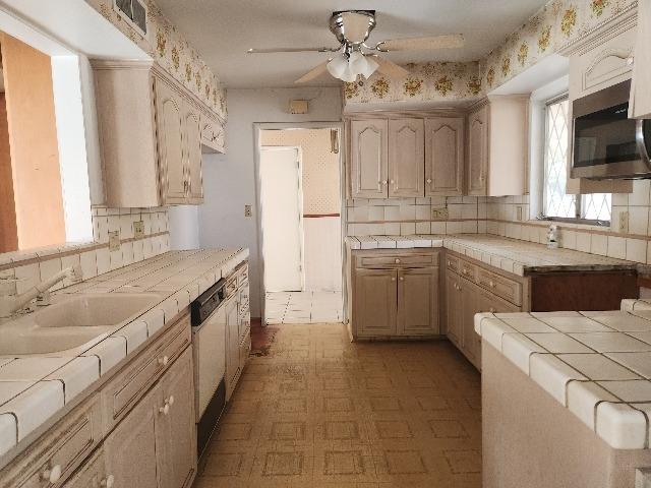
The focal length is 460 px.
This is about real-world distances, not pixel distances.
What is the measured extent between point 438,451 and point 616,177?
1.52 m

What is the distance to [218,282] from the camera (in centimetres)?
257

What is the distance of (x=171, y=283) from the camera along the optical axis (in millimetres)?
2150

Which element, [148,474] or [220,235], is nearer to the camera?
[148,474]

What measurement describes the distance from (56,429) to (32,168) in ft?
6.27

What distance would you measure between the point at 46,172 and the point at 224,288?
43.9 inches

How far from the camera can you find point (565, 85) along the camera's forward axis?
3203mm

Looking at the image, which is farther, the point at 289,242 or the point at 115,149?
the point at 289,242

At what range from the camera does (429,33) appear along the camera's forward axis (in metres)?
3.16

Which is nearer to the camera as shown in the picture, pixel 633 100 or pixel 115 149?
pixel 633 100

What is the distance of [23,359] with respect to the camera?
1.12 meters

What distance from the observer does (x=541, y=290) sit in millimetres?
2451

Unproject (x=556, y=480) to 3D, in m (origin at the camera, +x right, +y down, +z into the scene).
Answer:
(0.49, 0.50, 0.96)

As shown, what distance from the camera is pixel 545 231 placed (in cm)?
333

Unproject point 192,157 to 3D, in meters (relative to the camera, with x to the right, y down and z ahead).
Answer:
(-0.94, -0.61, 3.21)

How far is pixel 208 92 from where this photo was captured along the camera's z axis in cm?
377

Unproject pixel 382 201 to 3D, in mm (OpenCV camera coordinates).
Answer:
(567, -417, 4496)

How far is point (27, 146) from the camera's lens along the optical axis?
2.40 metres

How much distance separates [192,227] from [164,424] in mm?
2999

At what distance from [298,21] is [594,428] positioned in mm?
2795

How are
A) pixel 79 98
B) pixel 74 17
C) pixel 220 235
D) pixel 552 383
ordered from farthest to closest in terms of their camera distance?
pixel 220 235 → pixel 79 98 → pixel 74 17 → pixel 552 383

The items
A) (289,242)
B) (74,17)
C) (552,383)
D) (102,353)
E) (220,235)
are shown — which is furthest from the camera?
(289,242)

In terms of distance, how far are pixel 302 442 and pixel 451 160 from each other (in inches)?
112
